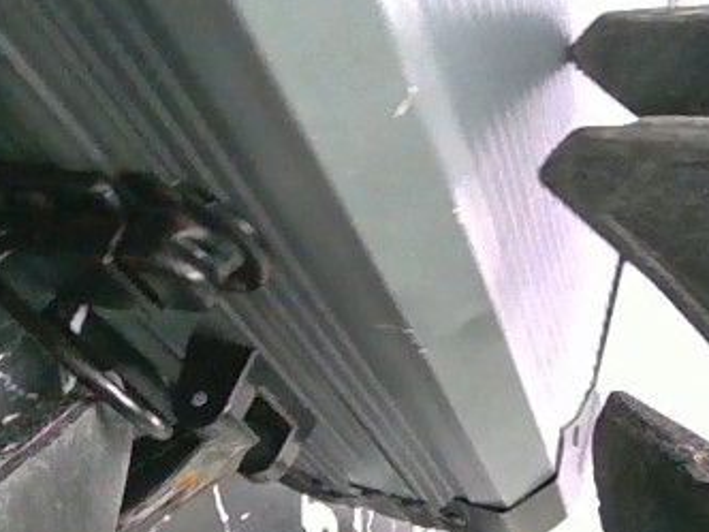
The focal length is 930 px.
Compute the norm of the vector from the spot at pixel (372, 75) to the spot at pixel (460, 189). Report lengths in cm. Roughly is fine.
Close to 3 cm.
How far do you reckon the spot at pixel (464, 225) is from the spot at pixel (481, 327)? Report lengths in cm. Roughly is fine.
~3 cm
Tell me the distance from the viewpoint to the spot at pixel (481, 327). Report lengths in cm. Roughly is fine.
17 cm or so.
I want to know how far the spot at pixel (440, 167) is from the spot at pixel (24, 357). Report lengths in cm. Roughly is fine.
Just about 11 cm.
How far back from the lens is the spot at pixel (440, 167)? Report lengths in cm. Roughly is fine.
Around 13 cm.
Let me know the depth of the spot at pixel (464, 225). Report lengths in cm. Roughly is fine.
Approximately 14 cm.
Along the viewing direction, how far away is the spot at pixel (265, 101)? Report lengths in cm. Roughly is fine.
Close to 11 cm.
